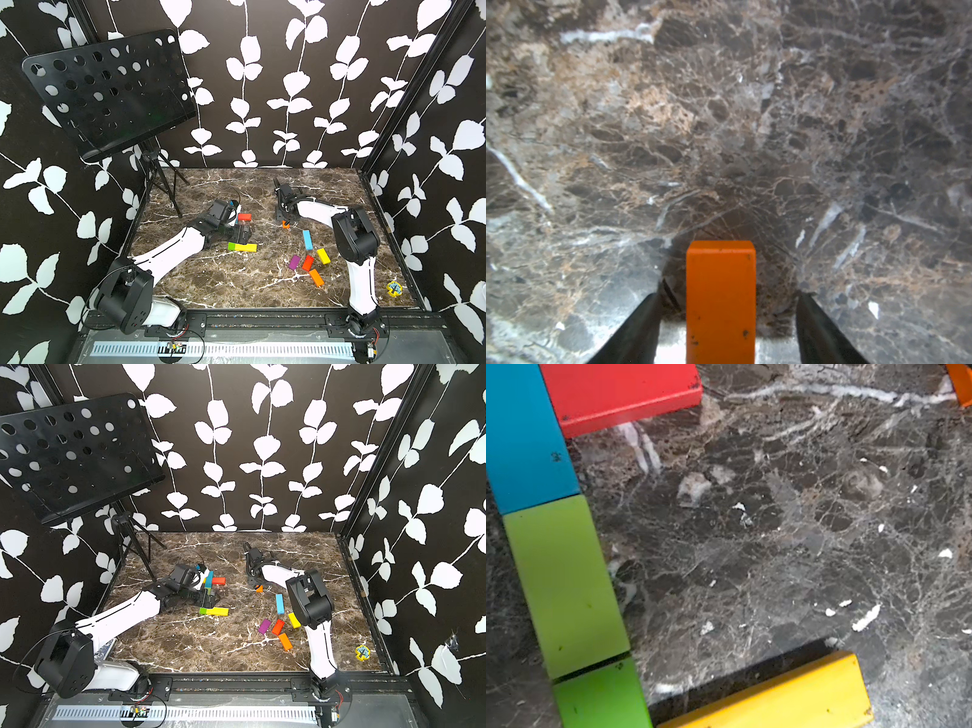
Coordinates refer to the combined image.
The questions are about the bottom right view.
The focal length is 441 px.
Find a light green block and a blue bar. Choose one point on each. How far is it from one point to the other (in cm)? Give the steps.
Light green block: pixel (565, 583), depth ≈ 16.6 cm
Blue bar: pixel (500, 387), depth ≈ 16.6 cm
Gap across the image ≈ 7.4 cm
Depth gap = 16.6 − 16.6 = 0.0 cm
Total distance = √(gap across the image² + depth gap²) = √(7.4² + 0.0²) = 7.4 cm
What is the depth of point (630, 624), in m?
0.18
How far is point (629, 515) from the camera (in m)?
0.19
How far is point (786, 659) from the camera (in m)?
0.20
